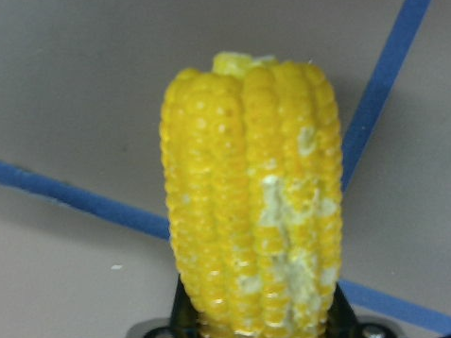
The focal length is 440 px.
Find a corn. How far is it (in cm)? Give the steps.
Location: (251, 127)
Opposite edges: (168, 208), (339, 208)
Span in pixels = 339 - 168 = 171 px
Actual span ≈ 4.7 cm
Distance from the camera = focal length * actual span / span in pixels = 440 * 4.7 / 171 = 12.1 cm
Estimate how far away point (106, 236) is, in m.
0.19
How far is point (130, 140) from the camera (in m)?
0.18
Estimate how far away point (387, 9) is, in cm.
17.5
